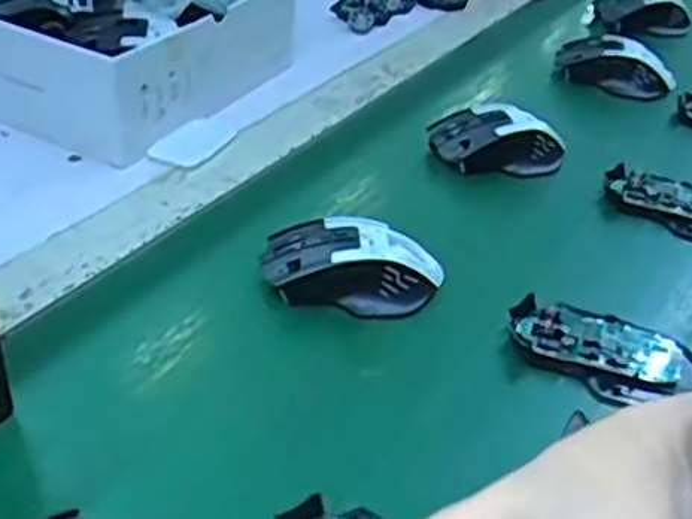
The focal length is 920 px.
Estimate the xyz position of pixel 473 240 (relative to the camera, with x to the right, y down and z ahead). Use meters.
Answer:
(0.092, -0.013, 0.659)

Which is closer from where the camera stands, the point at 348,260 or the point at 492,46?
the point at 348,260

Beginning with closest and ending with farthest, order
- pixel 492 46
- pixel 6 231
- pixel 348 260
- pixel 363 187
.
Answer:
1. pixel 348 260
2. pixel 6 231
3. pixel 363 187
4. pixel 492 46

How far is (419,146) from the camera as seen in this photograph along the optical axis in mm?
734

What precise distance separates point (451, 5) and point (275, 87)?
0.983ft

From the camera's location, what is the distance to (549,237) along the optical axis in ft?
2.200

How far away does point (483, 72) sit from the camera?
34.83 inches

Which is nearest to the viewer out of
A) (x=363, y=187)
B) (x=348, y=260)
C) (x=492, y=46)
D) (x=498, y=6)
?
(x=348, y=260)

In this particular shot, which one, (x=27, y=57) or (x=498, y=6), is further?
(x=498, y=6)

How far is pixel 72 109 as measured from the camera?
0.697 meters

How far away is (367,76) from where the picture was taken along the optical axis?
86.7 centimetres

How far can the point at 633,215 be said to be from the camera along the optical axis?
0.687m

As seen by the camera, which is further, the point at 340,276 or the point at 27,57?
the point at 27,57

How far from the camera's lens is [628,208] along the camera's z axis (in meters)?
0.690

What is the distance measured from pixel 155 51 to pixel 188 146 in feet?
0.248

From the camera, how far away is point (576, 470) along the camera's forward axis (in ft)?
0.731

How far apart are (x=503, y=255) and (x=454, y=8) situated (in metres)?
0.455

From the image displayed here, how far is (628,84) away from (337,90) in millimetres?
278

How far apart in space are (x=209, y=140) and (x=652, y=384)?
38.8 cm

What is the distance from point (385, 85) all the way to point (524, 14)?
0.959 feet

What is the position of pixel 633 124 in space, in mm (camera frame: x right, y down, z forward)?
(252, -119, 799)

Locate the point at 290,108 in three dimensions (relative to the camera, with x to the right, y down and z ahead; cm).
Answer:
(-4.8, -13.0, 79.4)

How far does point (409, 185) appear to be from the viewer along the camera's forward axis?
70.0 centimetres
